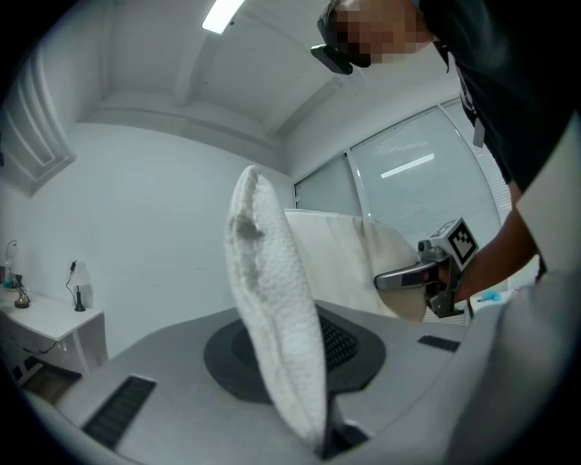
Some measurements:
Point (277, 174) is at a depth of 7 ft.
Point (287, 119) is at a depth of 7 ft.
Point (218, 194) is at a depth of 4 ft.
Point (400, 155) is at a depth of 3 ft.
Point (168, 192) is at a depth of 3 ft.
